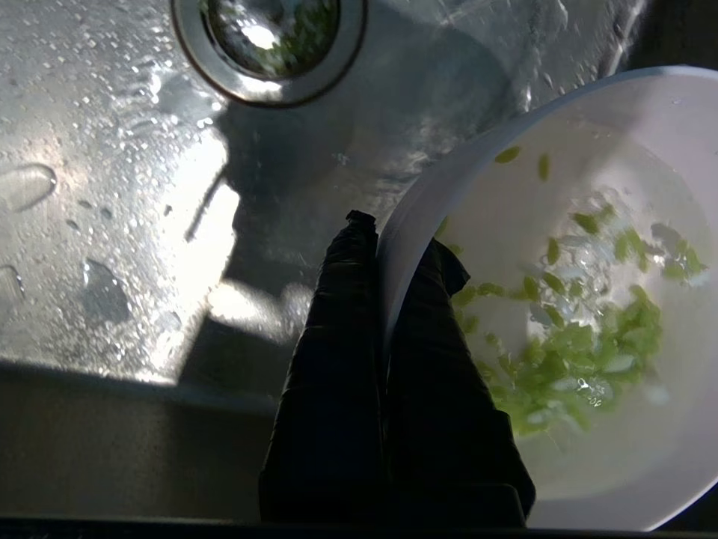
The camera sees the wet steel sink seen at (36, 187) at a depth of 30 centimeters.
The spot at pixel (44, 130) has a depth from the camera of 30 centimeters.
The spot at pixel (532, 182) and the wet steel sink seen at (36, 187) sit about 30 centimeters from each other.
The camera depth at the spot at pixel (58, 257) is 32 centimeters.
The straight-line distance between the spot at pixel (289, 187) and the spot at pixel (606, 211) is 22 centimeters.
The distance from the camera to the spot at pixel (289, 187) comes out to 33 centimeters.
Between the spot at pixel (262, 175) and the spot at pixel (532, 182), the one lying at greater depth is the spot at pixel (262, 175).
